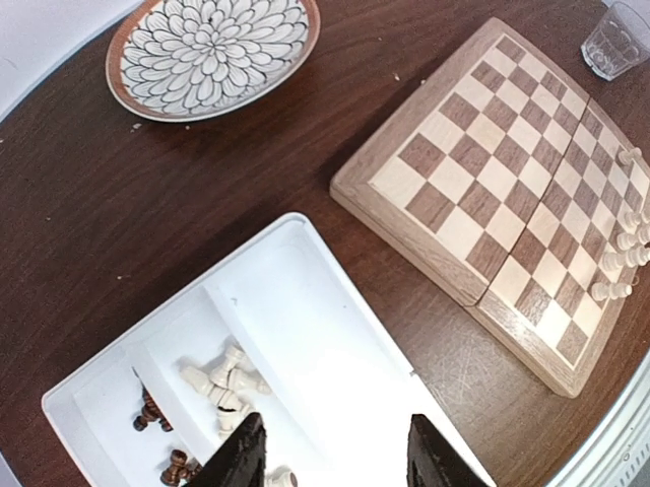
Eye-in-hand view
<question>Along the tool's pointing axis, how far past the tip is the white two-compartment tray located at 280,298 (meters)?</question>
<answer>About 0.153m.</answer>
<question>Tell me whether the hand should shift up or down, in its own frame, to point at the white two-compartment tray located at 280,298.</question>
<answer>Down.</answer>
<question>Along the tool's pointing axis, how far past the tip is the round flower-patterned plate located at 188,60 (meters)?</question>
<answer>About 0.262m.</answer>
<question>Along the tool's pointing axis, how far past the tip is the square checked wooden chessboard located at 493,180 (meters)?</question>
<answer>About 0.197m.</answer>
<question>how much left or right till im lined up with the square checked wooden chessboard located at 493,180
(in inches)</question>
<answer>Right by 5.0in.</answer>
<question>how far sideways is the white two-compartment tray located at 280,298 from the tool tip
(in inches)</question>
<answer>Left by 1.7in.</answer>
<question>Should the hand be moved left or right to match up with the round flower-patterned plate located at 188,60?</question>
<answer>Left.</answer>
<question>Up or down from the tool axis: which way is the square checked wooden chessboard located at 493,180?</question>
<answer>Up.</answer>
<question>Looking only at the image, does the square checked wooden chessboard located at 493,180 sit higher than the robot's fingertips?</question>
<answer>Yes.</answer>
